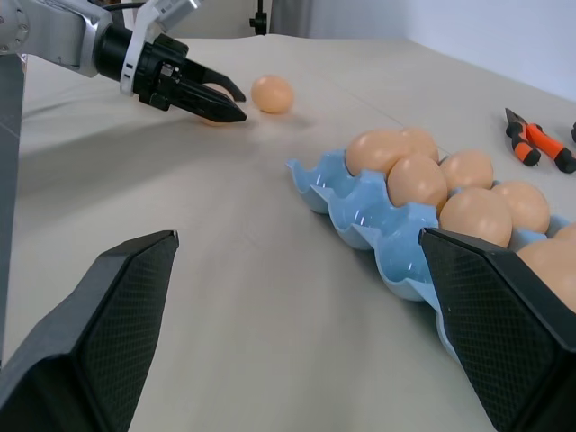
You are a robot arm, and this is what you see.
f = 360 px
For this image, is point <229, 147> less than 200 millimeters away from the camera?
No.
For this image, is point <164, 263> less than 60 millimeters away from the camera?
No.
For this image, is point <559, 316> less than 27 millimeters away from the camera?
No.
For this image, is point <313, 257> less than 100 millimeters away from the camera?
No.
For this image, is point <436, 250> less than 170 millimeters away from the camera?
Yes.
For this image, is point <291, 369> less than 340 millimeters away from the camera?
Yes.
